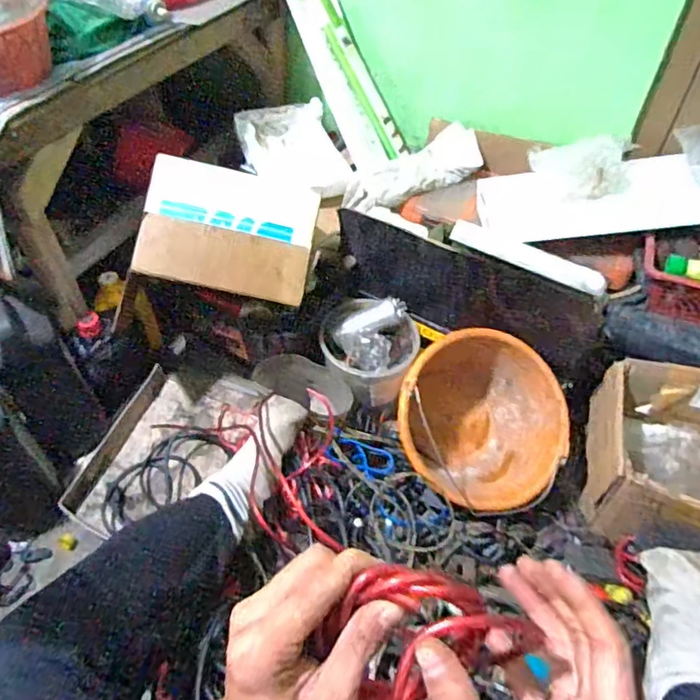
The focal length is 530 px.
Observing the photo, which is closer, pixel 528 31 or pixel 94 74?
pixel 94 74

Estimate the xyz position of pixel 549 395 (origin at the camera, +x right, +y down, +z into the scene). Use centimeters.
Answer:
(29.2, 5.6, 88.3)

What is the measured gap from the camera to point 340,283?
98.1 cm

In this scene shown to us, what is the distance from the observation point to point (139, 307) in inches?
38.49

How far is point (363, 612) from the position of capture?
0.970ft

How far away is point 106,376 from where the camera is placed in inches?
37.56

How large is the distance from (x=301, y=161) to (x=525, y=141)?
42.9 centimetres

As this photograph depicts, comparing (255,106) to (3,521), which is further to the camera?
(255,106)

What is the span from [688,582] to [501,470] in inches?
9.84

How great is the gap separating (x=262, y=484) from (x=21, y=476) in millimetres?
402

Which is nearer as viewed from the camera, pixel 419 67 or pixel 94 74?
pixel 94 74

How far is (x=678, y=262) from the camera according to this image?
85.1cm

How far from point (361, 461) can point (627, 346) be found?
461 mm

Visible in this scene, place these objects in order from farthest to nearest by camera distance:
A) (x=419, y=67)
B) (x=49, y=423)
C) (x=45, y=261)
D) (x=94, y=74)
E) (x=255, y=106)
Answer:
1. (x=255, y=106)
2. (x=419, y=67)
3. (x=49, y=423)
4. (x=45, y=261)
5. (x=94, y=74)

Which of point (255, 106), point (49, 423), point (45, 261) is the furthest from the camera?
point (255, 106)

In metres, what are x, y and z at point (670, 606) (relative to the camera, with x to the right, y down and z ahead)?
(0.362, 0.286, 0.744)

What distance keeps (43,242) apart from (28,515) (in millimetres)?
450

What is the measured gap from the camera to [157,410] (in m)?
1.009

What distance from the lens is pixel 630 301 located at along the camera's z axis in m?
0.922

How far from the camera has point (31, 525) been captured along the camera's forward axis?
87.5 cm

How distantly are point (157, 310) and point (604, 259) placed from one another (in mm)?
798

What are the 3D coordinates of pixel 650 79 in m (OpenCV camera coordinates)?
(0.473, -0.439, 0.869)

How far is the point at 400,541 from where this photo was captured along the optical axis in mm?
841
